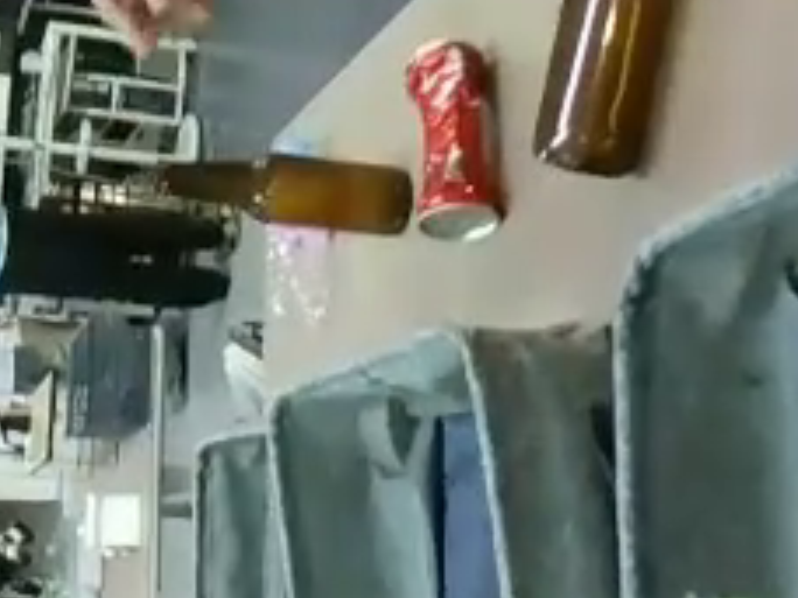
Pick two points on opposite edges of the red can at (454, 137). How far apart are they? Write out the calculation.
Physical size ≈ 12.8 cm
Opposite edges: (447, 39), (462, 238)
Apparent size = √((462 - 447)² + (238 - 39)²) = 200 px
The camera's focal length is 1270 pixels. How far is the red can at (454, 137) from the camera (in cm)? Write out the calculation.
Depth = focal length × physical size / apparent size = 1270 × 12.8 / 200 = 81.3 cm
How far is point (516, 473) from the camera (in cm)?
55.1
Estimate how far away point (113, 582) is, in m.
2.541
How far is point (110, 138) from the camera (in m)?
5.275
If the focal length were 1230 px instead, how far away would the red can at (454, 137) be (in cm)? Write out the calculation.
Depth = focal length × physical size / apparent size = 1230 × 12.8 / 200 = 78.7 cm
